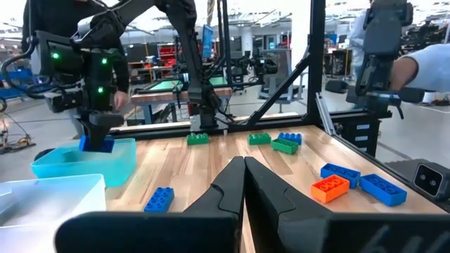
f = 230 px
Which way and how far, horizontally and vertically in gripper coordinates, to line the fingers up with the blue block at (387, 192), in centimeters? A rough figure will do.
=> Right: 25 cm, then down: 17 cm.
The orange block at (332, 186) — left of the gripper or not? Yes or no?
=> No.
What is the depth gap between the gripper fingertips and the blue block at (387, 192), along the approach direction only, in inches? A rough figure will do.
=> 8 in.
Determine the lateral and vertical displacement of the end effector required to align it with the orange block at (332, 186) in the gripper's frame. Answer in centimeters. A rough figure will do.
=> Right: 17 cm, then down: 17 cm.
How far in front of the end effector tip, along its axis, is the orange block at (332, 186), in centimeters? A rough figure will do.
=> 23 cm.
